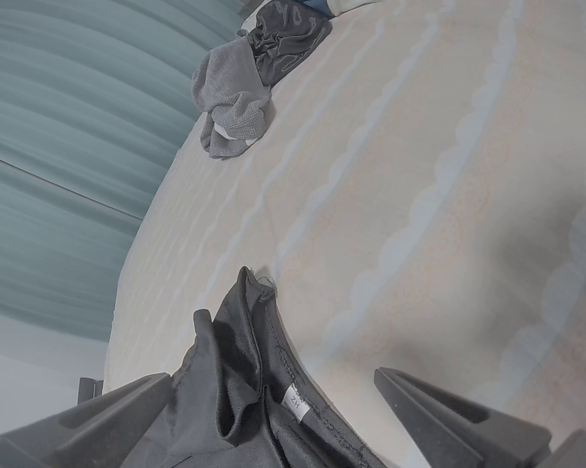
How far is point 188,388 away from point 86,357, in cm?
259.5 cm
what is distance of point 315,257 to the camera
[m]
0.150 m
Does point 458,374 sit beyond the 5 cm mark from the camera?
yep
